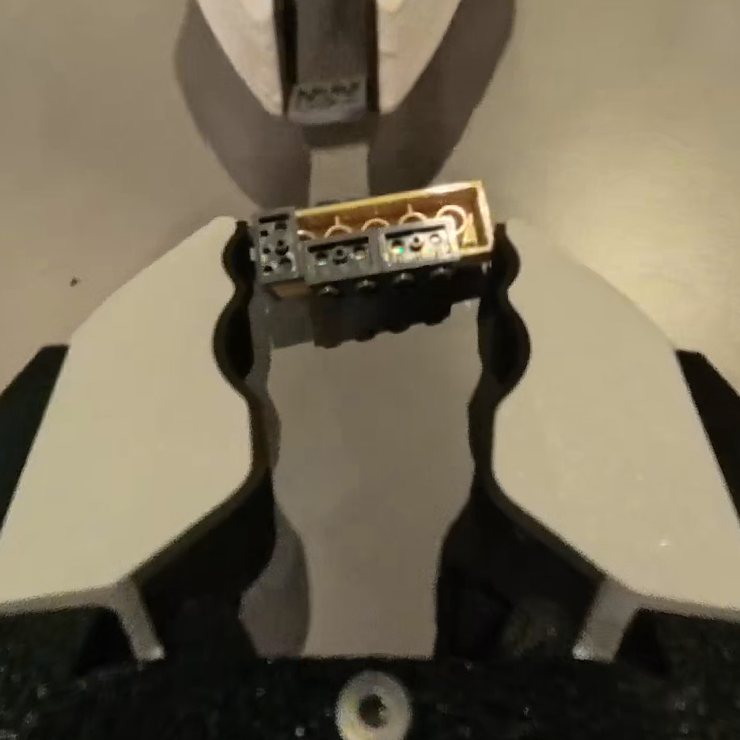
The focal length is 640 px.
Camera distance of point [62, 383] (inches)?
3
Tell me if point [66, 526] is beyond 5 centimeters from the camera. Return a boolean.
True
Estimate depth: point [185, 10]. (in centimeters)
18
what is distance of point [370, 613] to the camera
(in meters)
0.14
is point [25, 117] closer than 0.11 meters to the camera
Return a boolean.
False
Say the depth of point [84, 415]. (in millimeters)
82
